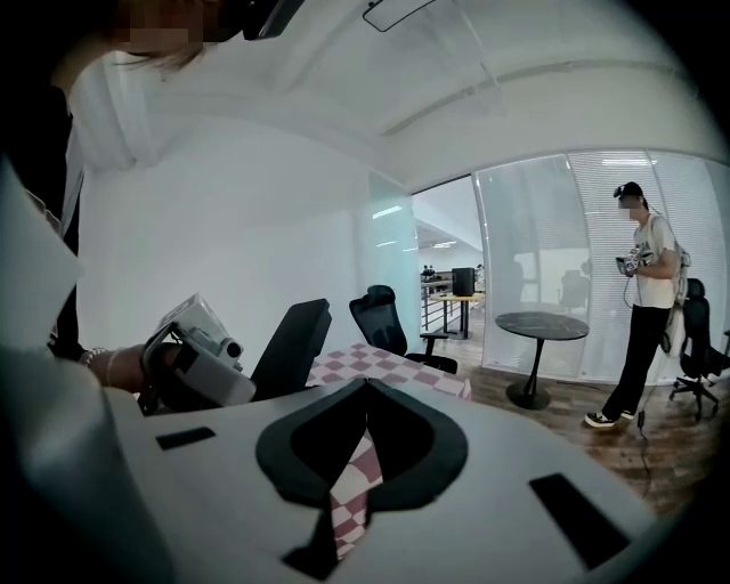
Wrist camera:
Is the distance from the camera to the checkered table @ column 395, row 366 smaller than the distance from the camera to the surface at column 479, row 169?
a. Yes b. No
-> a
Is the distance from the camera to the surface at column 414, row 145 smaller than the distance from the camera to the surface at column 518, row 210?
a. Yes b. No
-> b
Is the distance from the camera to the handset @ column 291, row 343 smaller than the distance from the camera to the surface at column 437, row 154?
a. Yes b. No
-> a
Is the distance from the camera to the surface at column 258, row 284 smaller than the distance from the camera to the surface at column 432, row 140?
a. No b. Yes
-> b
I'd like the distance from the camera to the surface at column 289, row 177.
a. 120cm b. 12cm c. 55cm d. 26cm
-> a
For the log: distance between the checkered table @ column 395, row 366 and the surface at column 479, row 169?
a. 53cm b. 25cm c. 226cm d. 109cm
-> c
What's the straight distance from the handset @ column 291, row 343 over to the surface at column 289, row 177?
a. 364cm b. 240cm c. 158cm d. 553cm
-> c
